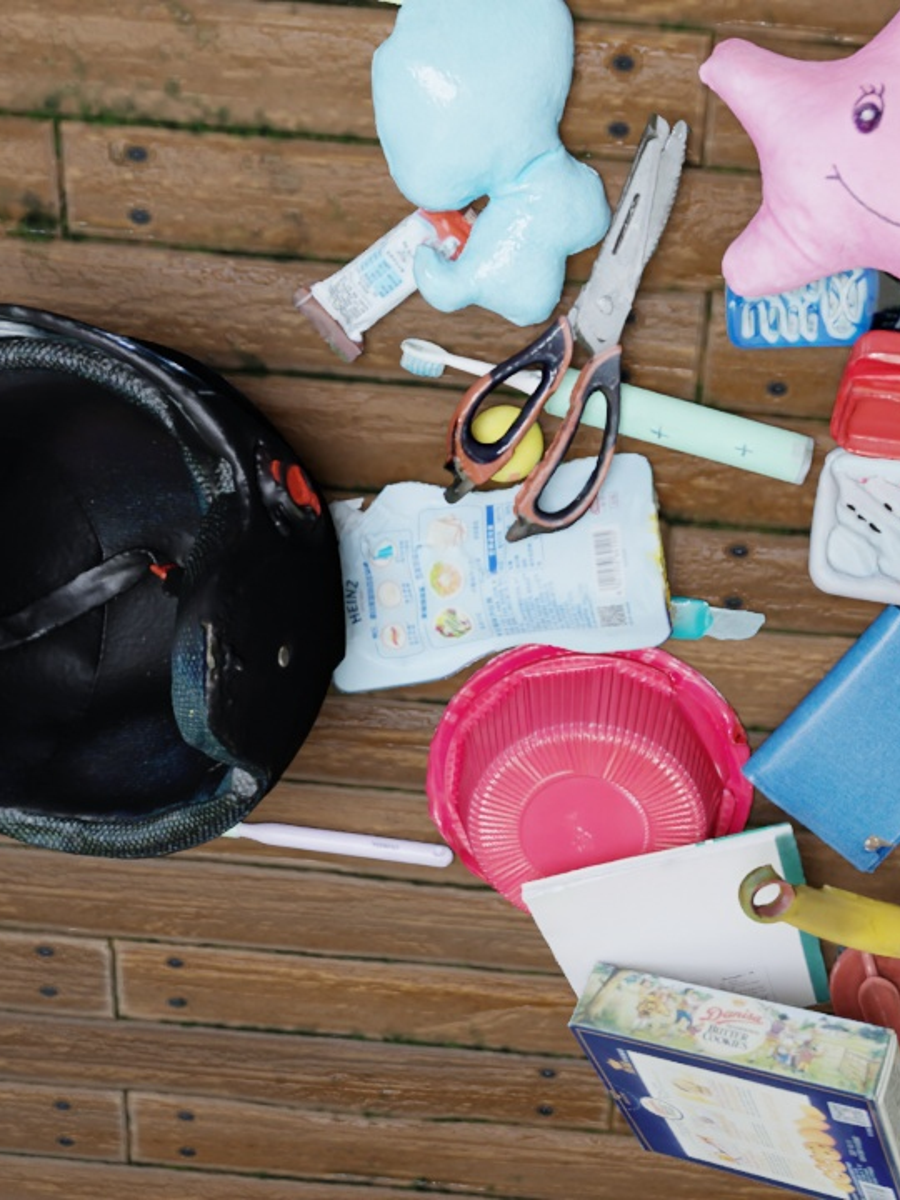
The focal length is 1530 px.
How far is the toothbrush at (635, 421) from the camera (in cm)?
80.5
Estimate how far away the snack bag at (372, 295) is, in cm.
78.0
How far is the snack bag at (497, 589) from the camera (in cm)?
83.3
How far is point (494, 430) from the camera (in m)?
0.788
